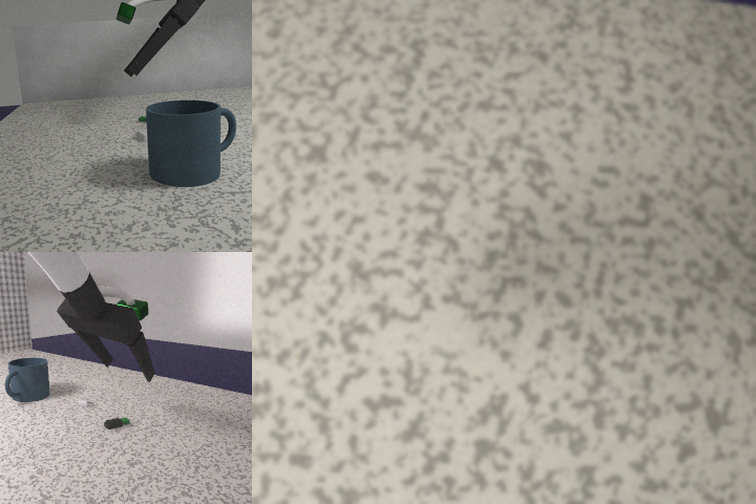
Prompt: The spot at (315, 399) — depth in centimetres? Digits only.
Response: 18.8

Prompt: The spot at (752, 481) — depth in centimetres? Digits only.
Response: 19.9

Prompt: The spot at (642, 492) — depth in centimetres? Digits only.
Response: 19.1

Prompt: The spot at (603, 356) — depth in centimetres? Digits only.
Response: 21.3

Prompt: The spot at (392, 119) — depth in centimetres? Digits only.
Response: 25.5

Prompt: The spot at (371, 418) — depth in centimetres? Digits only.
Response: 18.8

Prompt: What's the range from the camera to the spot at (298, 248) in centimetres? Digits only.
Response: 21.6

